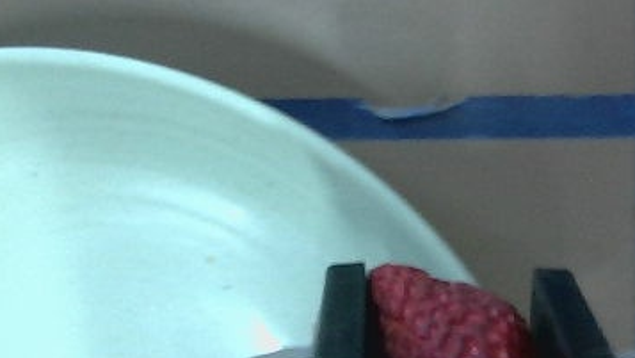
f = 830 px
| the pale mint-green plate at [52, 230] left/right of gripper | Left. |
| up-down alignment to the pale mint-green plate at [52, 230], tool frame | 0.7 centimetres up. |
| the pale mint-green plate at [52, 230] observed depth | 18.9 centimetres. |
